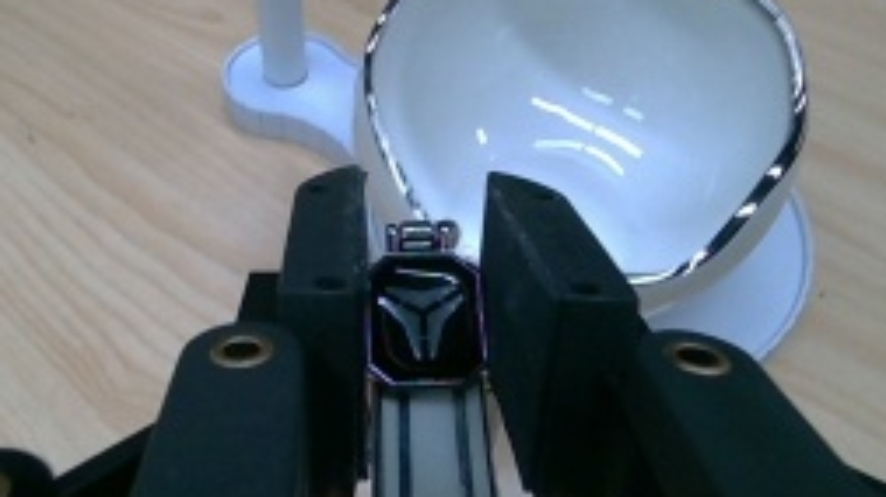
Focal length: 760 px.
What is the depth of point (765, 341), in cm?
25.9
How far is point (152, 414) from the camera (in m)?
0.260
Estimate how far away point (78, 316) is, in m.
0.286
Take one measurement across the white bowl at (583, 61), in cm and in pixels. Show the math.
Physical size: about 12.8 cm
Edges: (371, 33), (792, 165)
Size in pixels = sqrt((792 - 371)^2 + (165 - 33)^2) = 441 px
